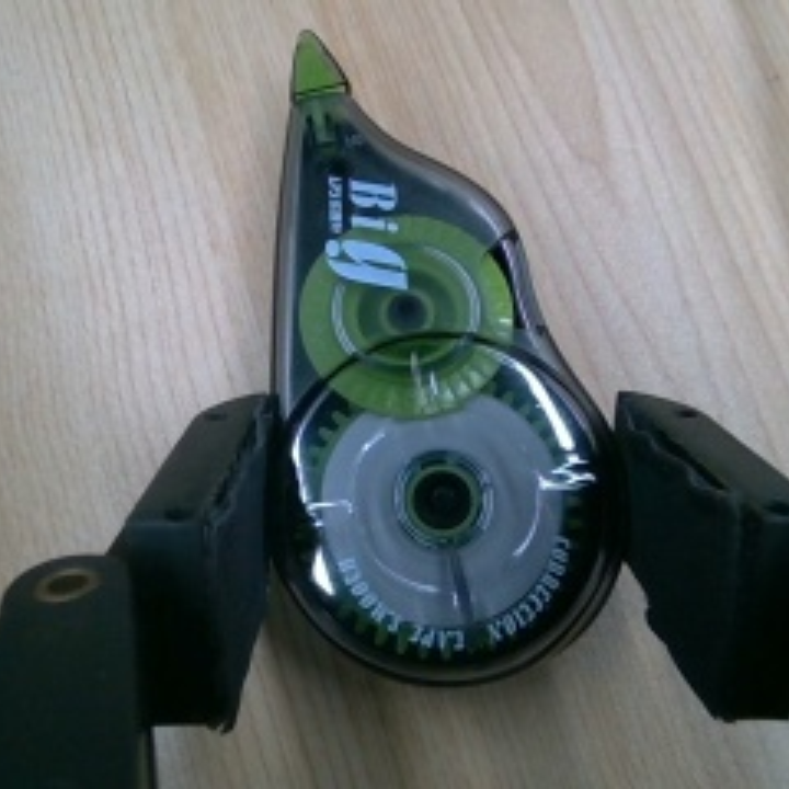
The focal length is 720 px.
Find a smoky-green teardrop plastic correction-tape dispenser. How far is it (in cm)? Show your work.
Position in the image: (425, 445)
Opposite edges: (277, 358), (560, 358)
Span in pixels = 560 - 277 = 283 px
Real span: about 3.6 cm
Distance = focal length * real span / span in pixels = 720 * 3.6 / 283 = 9.2 cm
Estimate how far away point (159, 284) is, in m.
0.123
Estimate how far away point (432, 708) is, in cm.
10.8
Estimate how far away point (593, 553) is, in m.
0.084
